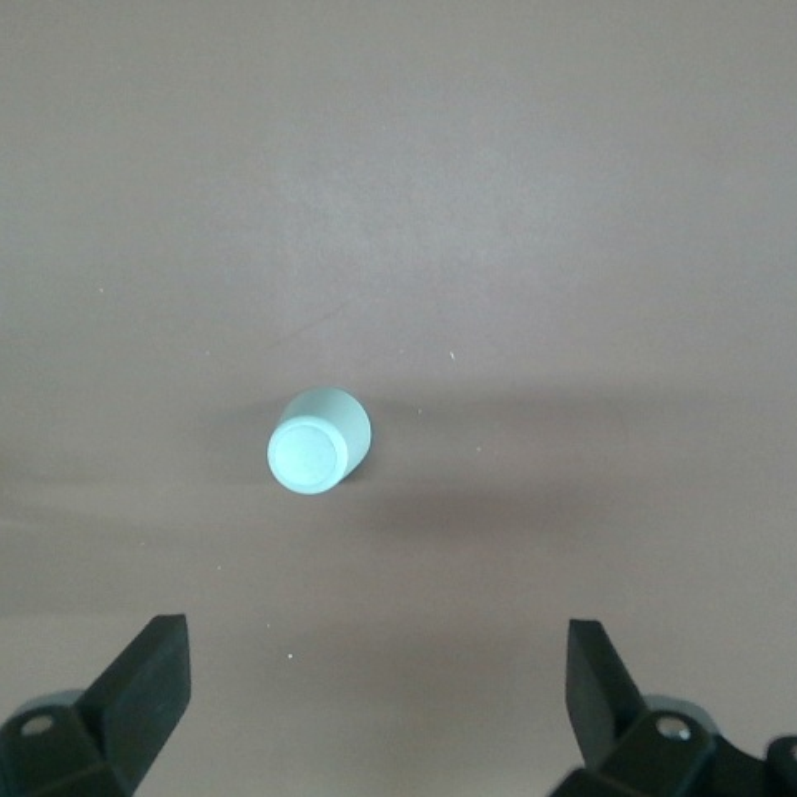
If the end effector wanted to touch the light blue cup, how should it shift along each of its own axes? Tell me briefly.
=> 5.9 cm left, 0.2 cm up and 27.9 cm forward.
